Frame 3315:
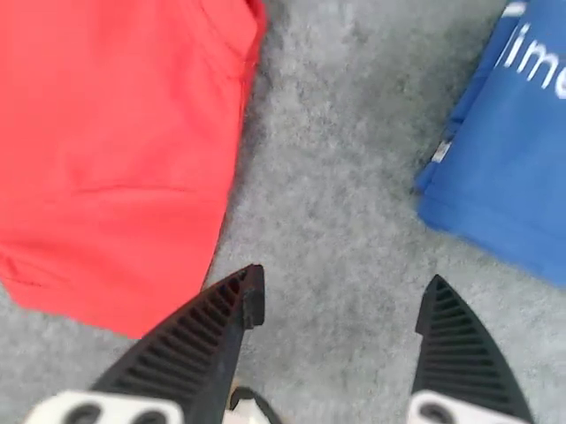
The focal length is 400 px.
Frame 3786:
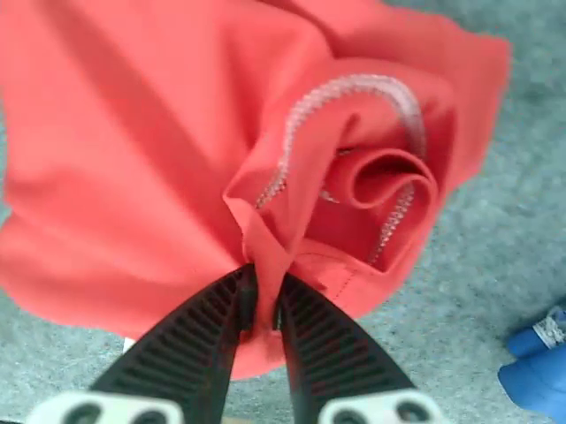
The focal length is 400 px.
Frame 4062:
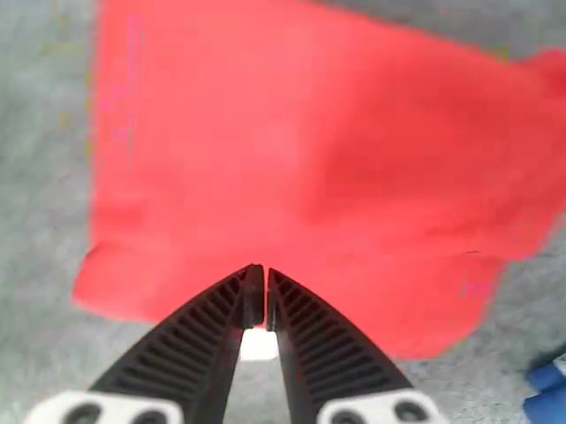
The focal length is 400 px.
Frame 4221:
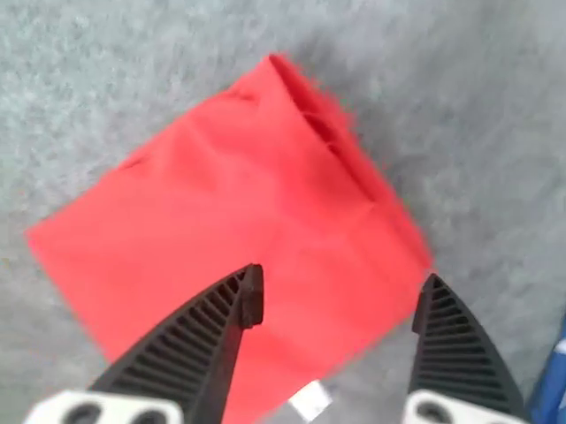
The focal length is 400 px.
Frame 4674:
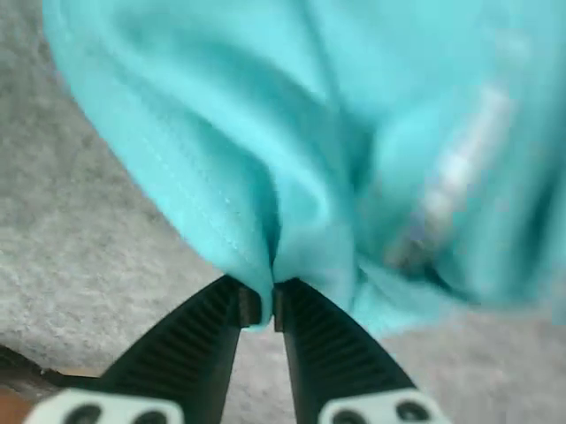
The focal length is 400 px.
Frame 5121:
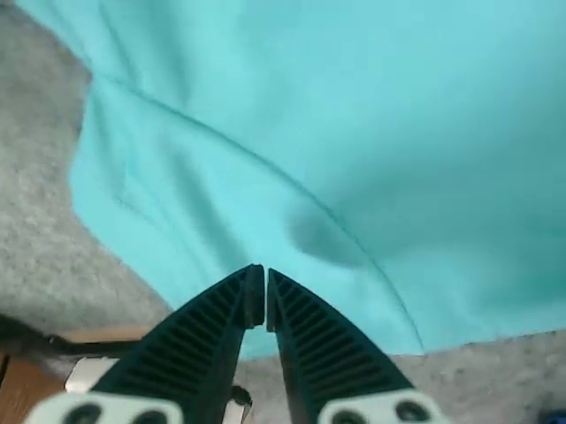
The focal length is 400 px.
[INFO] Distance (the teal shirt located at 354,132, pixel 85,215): 111 millimetres
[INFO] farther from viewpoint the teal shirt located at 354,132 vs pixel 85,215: pixel 85,215
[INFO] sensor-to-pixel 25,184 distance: 152 millimetres
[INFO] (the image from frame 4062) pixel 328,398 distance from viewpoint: 79 millimetres
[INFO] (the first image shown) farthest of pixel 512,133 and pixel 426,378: pixel 512,133
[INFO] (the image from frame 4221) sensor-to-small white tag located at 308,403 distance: 222 millimetres
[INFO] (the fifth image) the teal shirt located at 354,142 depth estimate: 107 millimetres
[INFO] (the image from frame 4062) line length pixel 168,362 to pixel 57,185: 135 millimetres
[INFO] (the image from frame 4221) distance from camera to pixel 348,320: 209 millimetres
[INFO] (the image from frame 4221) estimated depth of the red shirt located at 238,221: 207 millimetres
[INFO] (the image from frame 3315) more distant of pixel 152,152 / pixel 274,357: pixel 274,357
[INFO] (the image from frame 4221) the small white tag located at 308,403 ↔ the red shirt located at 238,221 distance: 109 millimetres
